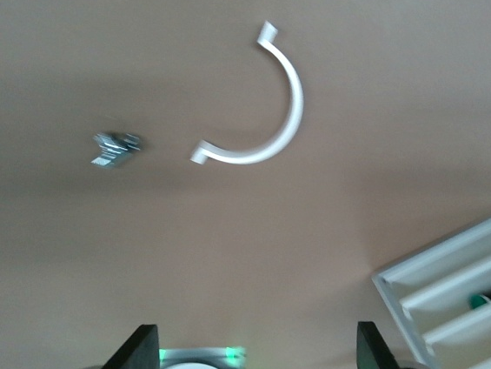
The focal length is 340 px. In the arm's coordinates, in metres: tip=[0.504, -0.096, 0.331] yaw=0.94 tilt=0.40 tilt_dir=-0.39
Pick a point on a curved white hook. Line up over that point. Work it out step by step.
Curved white hook: at (205, 150)
Spot straight below the gripper: (247, 136)
Gap right in the picture: about -0.057 m
Gap up in the picture: about -0.012 m
Picture right, in the arm's axes = (cos(yaw), sin(yaw)) = (cos(0.94), sin(0.94)) = (0.590, 0.808)
Picture up, in the arm's axes = (-sin(yaw), cos(yaw)) = (-0.808, 0.590)
Move = gap right * picture right + gap up * picture up = -0.057 * (0.590, 0.808) + (-0.012) * (-0.808, 0.590) = (-0.024, -0.053) m
Goal = tip + move = (0.504, -0.096) + (-0.024, -0.053) = (0.480, -0.149) m
Distance to move = sqrt((-0.024)^2 + (-0.053)^2) = 0.058 m
Lined up before the move (within 0.02 m)? 0.058 >= 0.02, so no
